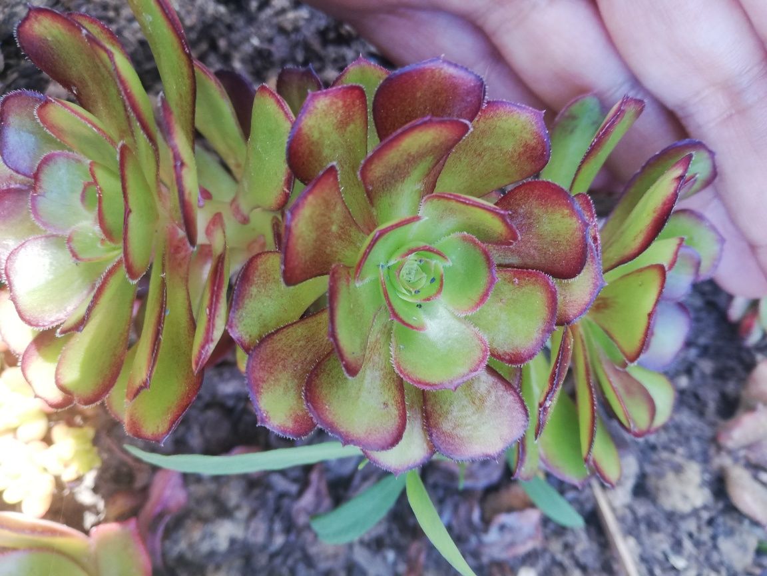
Give me the width of the aeonium rosette at (407, 269), please. Around 0.080 metres
Which lies at a shorter distance from the camera: the narrow green leaf at (246, 461) or the succulent leaf at (99, 341)? The succulent leaf
what length is the narrow green leaf at (246, 461) Around 0.057 metres
What's the 3D distance the aeonium rosette at (407, 269) to the narrow green leaf at (246, 461)? Around 0.066 metres
